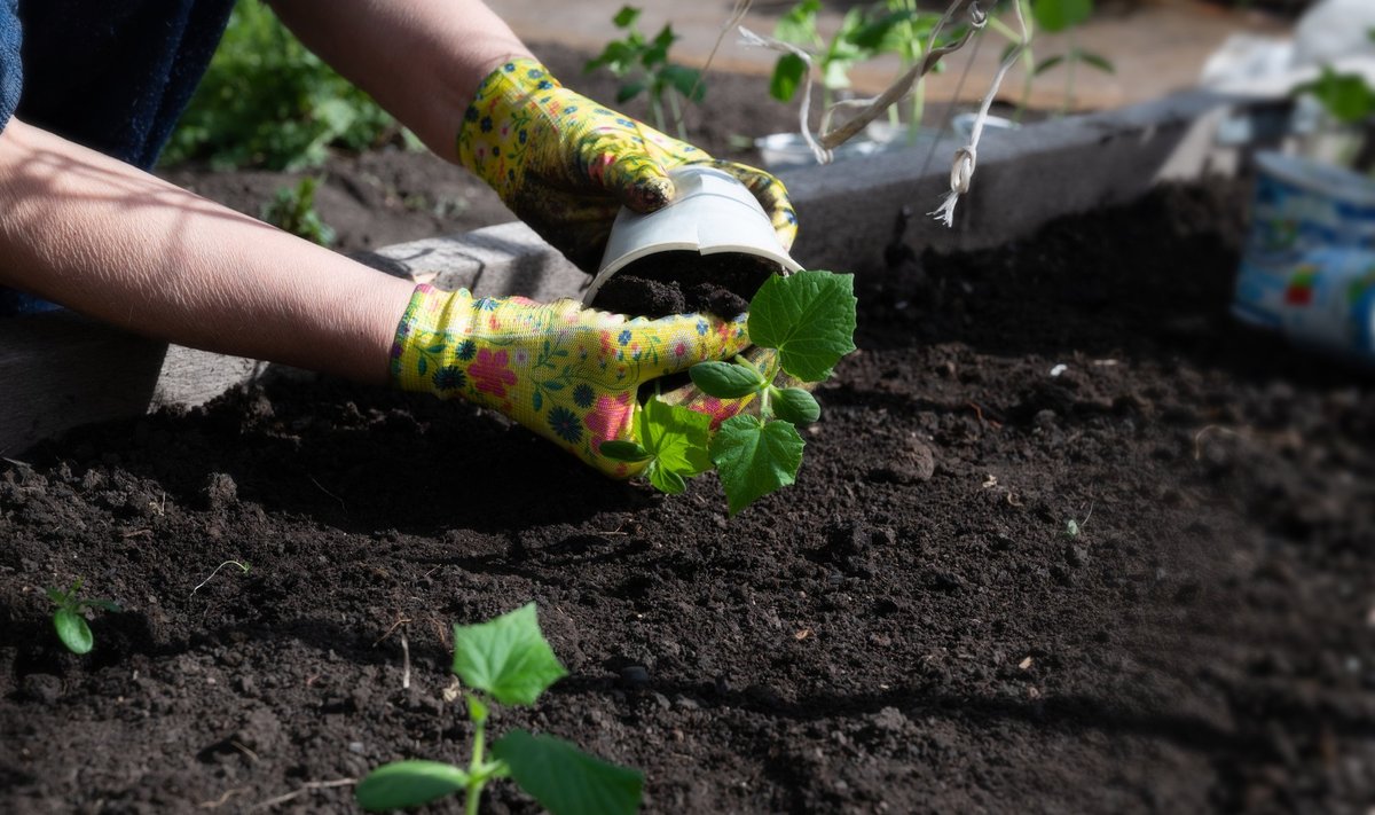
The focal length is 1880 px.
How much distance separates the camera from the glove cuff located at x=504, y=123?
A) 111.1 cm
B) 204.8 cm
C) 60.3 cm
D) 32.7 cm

A

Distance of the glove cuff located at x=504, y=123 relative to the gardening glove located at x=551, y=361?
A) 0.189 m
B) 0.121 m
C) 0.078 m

A

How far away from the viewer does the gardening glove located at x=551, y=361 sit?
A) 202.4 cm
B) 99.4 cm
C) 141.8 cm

B

